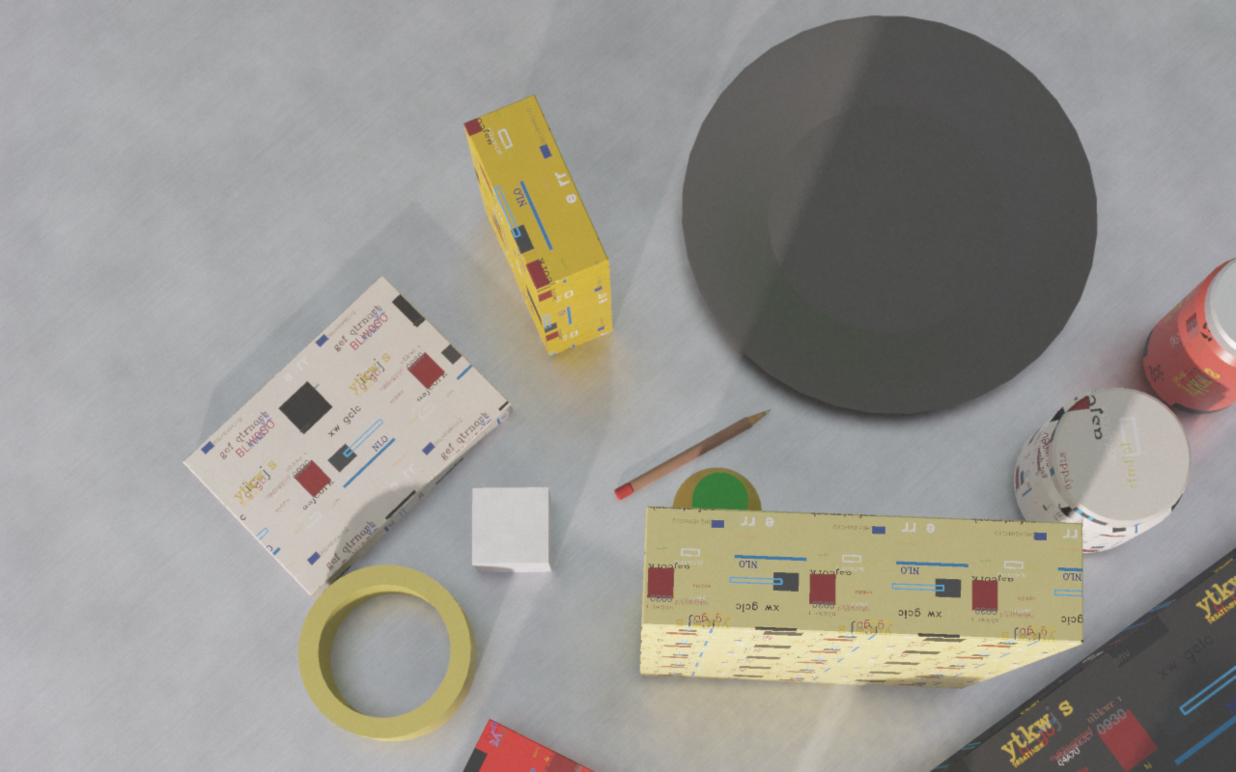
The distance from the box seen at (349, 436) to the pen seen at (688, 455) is 0.2 m.
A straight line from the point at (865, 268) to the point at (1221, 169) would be 0.2 m long.
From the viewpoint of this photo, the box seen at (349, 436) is 1.2 m away.
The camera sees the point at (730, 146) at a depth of 1.2 m.
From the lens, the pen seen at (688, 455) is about 1.2 m away.
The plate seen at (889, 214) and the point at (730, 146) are 0.1 m apart.
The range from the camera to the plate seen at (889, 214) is 1.2 m.
